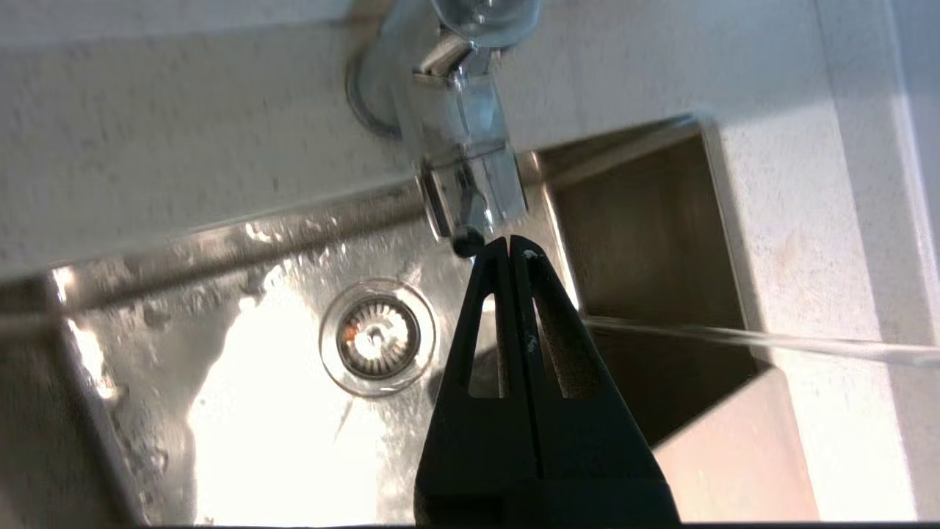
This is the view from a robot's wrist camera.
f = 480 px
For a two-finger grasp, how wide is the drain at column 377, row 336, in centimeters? 11.5 centimeters
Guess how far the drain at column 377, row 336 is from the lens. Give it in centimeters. 48.4 centimeters
